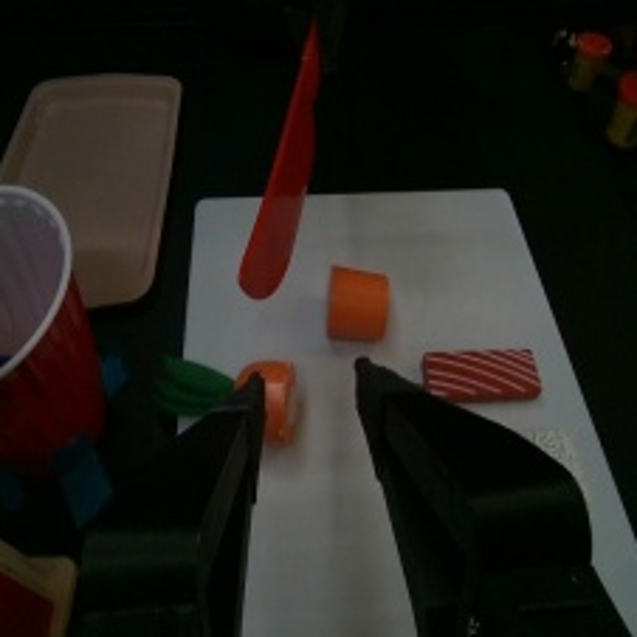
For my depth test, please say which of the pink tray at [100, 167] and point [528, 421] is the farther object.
The pink tray at [100, 167]
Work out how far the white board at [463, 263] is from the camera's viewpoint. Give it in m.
0.363m
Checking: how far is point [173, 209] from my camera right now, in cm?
38.2cm
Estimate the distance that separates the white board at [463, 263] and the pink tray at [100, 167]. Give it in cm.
33.0cm
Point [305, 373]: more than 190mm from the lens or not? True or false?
True
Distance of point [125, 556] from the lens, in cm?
6.8cm
